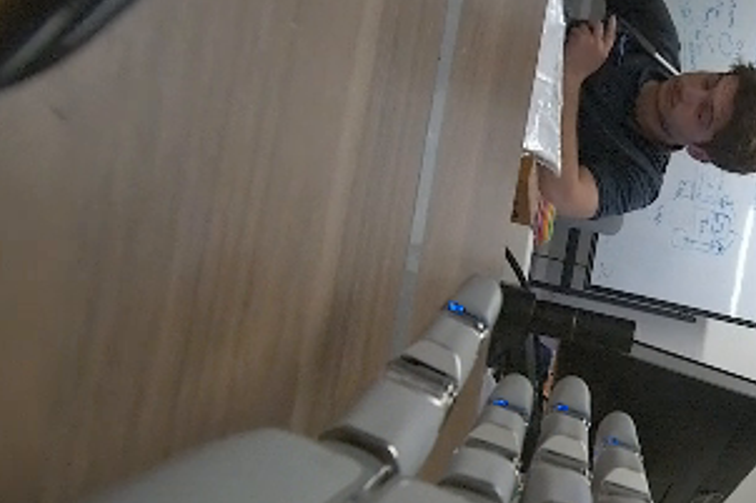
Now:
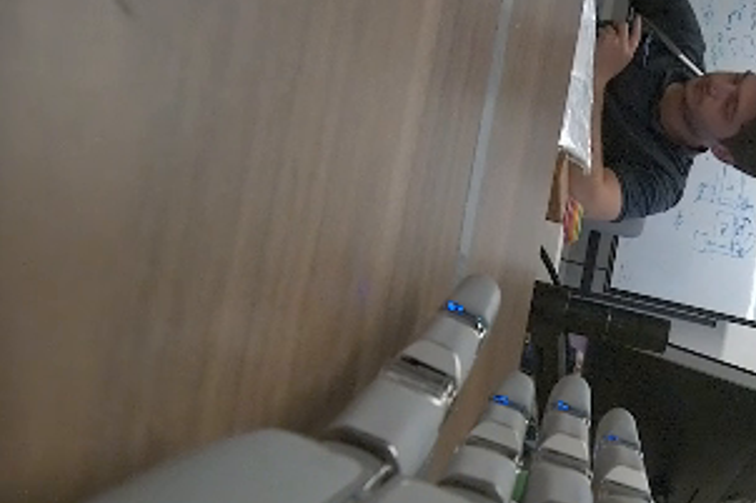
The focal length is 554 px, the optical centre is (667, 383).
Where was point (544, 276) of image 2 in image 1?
[510, 277]
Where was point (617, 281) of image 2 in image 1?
[597, 278]
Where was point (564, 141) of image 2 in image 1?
[530, 144]
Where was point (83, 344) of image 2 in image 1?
[30, 387]
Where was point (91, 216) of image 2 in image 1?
[34, 284]
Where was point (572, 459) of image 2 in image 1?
on the gripper
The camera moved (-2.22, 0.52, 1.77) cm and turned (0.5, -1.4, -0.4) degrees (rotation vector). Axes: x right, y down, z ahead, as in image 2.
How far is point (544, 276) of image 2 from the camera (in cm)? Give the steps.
In image 1: (510, 277)
Lens distortion: small, but non-square pixels can throw off triangulation
Depth ≈ 80.8 cm
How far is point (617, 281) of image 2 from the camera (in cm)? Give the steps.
In image 1: (597, 278)
Lens distortion: small
With the camera's turn undone = (597, 278) rotated by (-0.5, 1.4, 0.4) degrees = (612, 283)
Parallax in x = 612 - 617 = -5 px, too small to triangulate
Depth ≈ 197.4 cm
